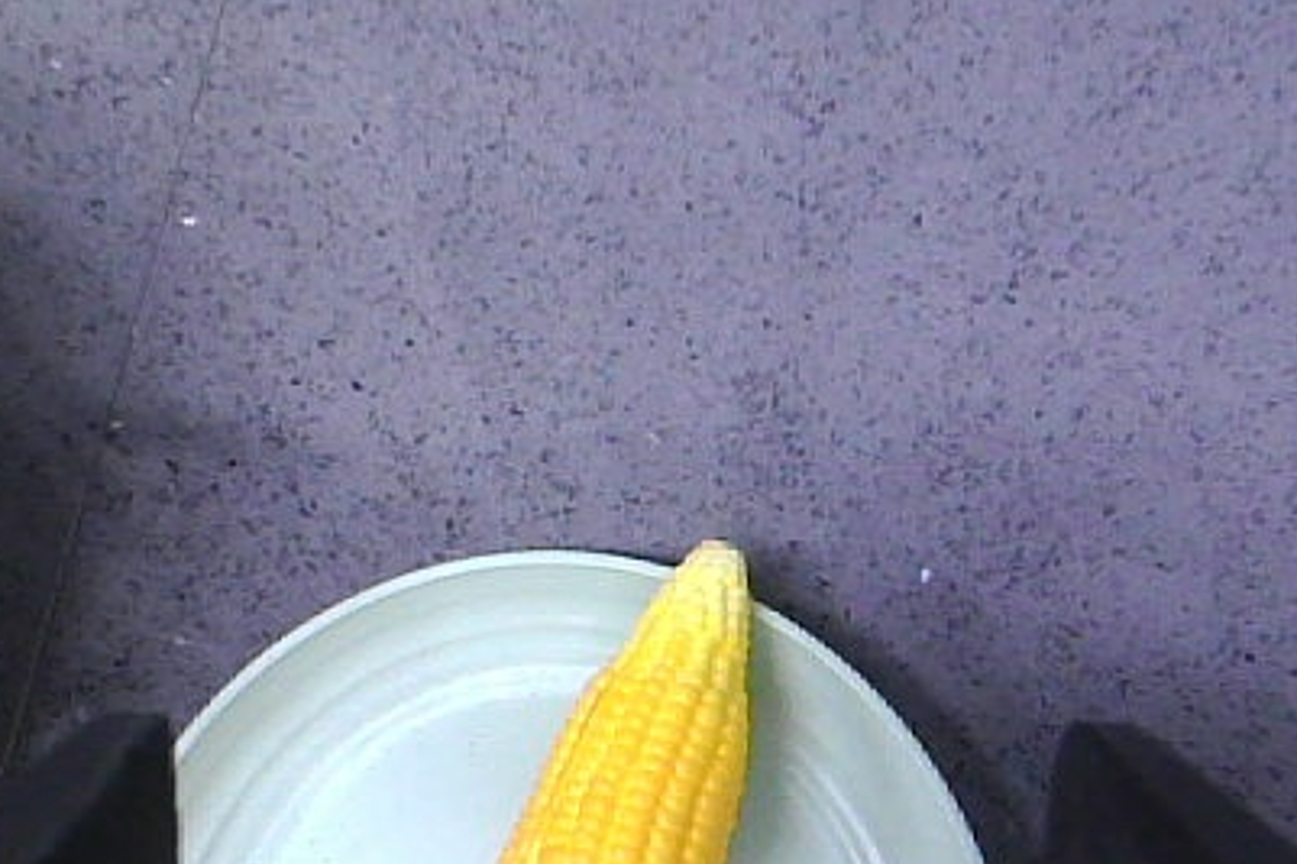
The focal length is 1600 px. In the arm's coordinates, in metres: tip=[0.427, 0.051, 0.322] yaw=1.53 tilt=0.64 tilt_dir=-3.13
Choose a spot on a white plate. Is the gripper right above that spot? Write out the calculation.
White plate: pixel (354, 778)
Going straight down, the gripper lands at: (639, 860)
Offset right in the image ≈ -0.066 m
Offset up in the image ≈ 0.018 m
Image right, in the arm's axes = (cos(yaw), sin(yaw)) = (cos(1.53), sin(1.53)) = (0.041, 0.999)
Image up, in the arm's axes = (-sin(yaw), cos(yaw)) = (-0.999, 0.041)
Move = offset right * image right + offset up * image up = -0.066 * (0.041, 0.999) + 0.018 * (-0.999, 0.041) = (-0.021, -0.065) m
New position = tip + move = (0.427, 0.051) + (-0.021, -0.065) = (0.406, -0.014) m
Distance to move = sqrt((-0.021)^2 + (-0.065)^2) = 0.068 m
Lined up (within 0.02 m)? 0.068 >= 0.02, so no
